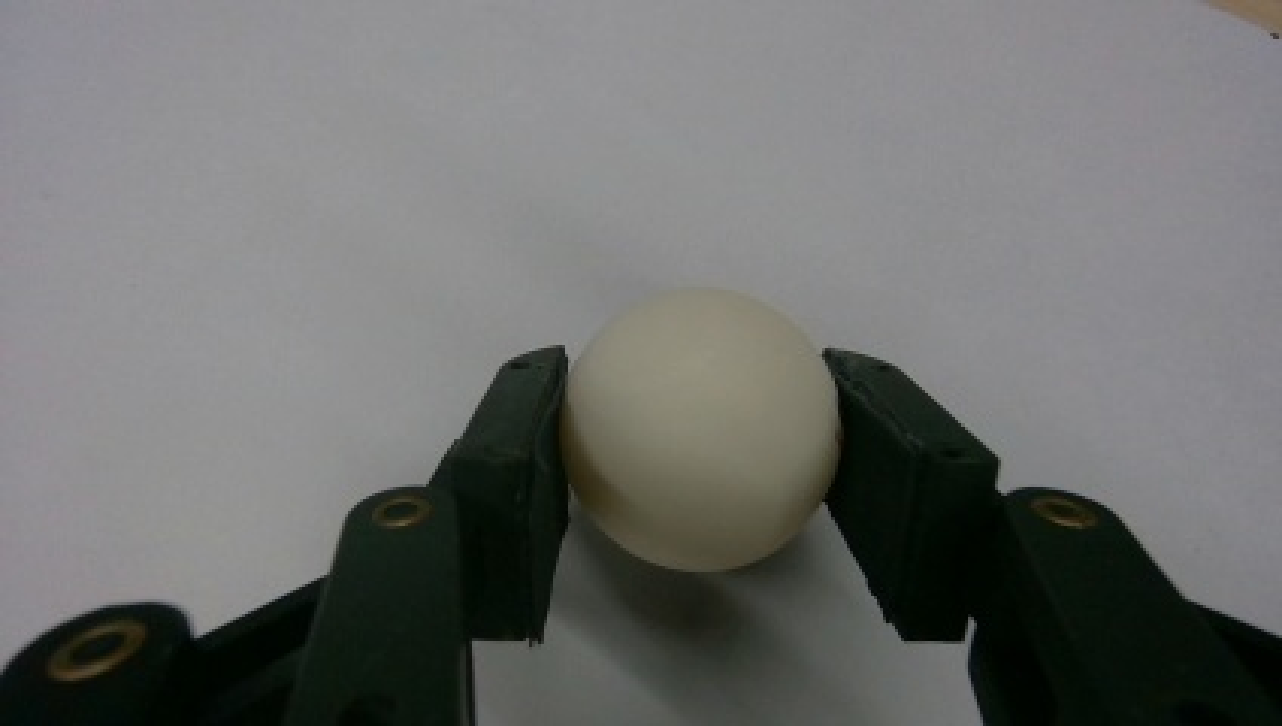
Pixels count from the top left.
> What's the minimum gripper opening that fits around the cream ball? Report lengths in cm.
3.4 centimeters
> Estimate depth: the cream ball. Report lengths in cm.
7.1 centimeters
